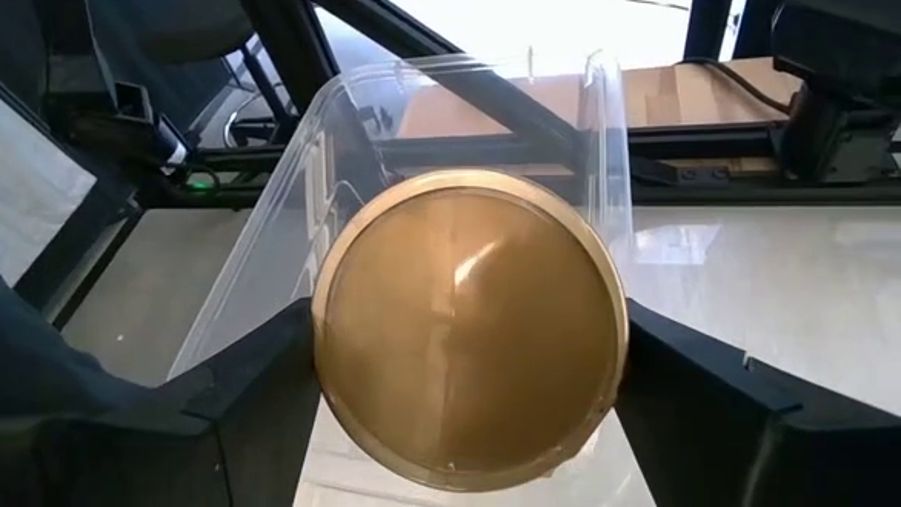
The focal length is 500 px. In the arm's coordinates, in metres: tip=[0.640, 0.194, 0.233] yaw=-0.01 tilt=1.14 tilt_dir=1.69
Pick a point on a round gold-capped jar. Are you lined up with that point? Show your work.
Round gold-capped jar: pixel (471, 352)
Going straight down, the gripper lands at: (465, 315)
Offset right in the picture ~ 0.001 m
Offset up in the picture ~ -0.015 m
Picture right, in the arm's axes = (cos(yaw), sin(yaw)) = (cos(-0.01), sin(-0.01)) = (1.000, -0.010)
Picture up, in the arm's axes = (-sin(yaw), cos(yaw)) = (0.010, 1.000)
Move = offset right * picture right + offset up * picture up = 0.001 * (1.000, -0.010) + (-0.015) * (0.010, 1.000) = (0.001, -0.015) m
Goal = tip + move = (0.640, 0.194) + (0.001, -0.015) = (0.641, 0.179) m
Length of the move = sqrt(0.001**2 + (-0.015)**2) = 0.015 m
Lined up (within 0.02 m)? 0.015 < 0.02, so yes
